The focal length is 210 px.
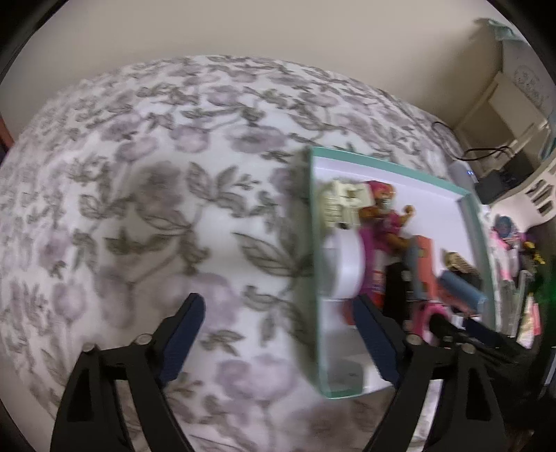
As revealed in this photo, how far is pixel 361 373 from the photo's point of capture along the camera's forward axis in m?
0.142

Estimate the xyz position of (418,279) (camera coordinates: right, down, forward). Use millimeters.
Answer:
(139, 40, 174)

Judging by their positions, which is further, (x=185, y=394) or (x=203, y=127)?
(x=203, y=127)

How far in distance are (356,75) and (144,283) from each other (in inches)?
21.93

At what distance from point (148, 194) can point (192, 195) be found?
1.96 inches

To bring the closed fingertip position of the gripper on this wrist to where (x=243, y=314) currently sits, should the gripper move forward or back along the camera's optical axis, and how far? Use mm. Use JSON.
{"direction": "forward", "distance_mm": 33}

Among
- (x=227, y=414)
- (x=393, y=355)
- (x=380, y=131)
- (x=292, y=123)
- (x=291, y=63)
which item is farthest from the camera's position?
(x=291, y=63)

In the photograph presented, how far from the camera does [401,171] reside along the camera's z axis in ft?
0.741

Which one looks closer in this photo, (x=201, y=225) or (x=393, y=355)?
(x=393, y=355)

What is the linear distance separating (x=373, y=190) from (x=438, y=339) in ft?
0.495

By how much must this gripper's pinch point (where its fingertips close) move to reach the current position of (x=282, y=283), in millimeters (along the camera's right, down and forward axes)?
(5, 3, 48)

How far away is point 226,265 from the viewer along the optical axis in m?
0.176

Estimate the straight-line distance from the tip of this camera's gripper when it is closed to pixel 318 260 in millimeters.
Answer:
47

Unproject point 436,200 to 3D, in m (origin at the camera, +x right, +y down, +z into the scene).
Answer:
(0.238, -0.057, 0.249)

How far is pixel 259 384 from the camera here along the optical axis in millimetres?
143

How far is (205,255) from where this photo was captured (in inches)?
6.95

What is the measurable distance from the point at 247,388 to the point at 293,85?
1.382 feet

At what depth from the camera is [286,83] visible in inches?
11.72

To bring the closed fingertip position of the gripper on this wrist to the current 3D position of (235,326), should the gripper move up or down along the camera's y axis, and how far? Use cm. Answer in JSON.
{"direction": "down", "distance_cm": 3.6}

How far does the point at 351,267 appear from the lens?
14.2cm

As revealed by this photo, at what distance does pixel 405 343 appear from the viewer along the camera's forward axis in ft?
0.219

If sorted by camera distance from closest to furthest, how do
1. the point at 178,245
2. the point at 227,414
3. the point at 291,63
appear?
the point at 227,414, the point at 178,245, the point at 291,63

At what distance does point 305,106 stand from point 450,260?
295 millimetres

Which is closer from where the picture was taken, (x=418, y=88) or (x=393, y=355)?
(x=393, y=355)

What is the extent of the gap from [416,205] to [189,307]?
0.913 ft

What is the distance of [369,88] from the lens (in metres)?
0.352

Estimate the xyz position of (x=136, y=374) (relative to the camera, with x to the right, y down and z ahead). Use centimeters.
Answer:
(-4.4, 4.3, 4.6)
